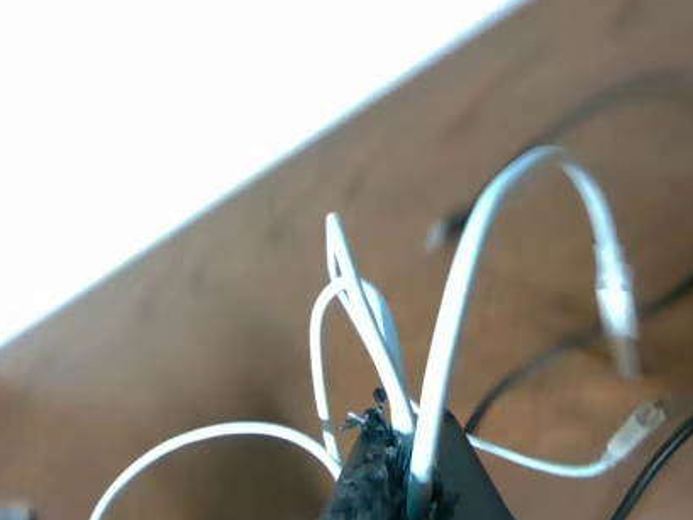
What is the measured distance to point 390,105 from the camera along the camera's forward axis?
0.491m

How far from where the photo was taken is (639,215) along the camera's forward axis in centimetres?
28.7

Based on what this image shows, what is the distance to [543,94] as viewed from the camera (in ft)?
1.236

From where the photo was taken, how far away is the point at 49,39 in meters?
0.493

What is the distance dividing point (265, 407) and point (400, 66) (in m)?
0.316

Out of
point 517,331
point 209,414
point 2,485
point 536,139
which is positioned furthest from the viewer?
point 2,485

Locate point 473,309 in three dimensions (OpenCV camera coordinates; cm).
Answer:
(7.8, 3.0, 33.0)

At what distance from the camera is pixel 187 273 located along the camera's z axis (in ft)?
1.907

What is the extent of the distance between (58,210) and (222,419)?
0.361m

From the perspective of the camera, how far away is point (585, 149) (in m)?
0.332

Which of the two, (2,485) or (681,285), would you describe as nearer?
(681,285)

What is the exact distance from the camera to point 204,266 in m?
0.566

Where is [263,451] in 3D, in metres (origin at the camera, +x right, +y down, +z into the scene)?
(-0.057, 0.134, 0.389)

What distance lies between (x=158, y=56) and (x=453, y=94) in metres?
0.261

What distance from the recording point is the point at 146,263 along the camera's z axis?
65.6cm

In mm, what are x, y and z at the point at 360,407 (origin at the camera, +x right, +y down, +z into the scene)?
(9, 94, 350)

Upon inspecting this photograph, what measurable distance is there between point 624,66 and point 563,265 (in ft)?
0.476

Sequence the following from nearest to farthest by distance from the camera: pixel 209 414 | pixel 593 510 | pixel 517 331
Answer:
pixel 593 510 < pixel 517 331 < pixel 209 414

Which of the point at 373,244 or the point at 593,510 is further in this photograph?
the point at 373,244

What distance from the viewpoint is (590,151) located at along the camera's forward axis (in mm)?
328

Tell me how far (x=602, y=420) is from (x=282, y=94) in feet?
1.314

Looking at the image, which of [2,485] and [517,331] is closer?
[517,331]

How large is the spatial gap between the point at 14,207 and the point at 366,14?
17.84 inches
